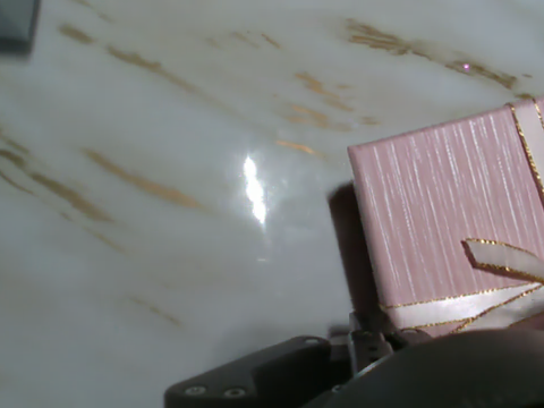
Estimate depth: the point at [70, 104]. Answer in a sentence. Answer: Its depth is about 28.6 centimetres.
Estimate depth: the point at [68, 355]. Answer in a sentence. Answer: Its depth is about 27.0 centimetres.
Estimate depth: the point at [303, 54]. Answer in a sentence. Answer: Its depth is about 29.2 centimetres.
Estimate depth: the point at [413, 290]. Answer in a sentence. Answer: Its depth is about 19.9 centimetres.
Estimate depth: the point at [536, 129]. Answer in a sentence. Answer: Its depth is about 19.3 centimetres.
Estimate depth: the point at [320, 102]. Answer in a sentence. Answer: Its depth is about 28.9 centimetres.
What distance separates the point at [100, 269] from the camera? Tell me briefly. Answer: Approximately 27.6 centimetres.
How far apart, point to point, are the point at [536, 129] and the point at [70, 104]? Tell me briefly. Answer: Somewhere around 23.2 centimetres.
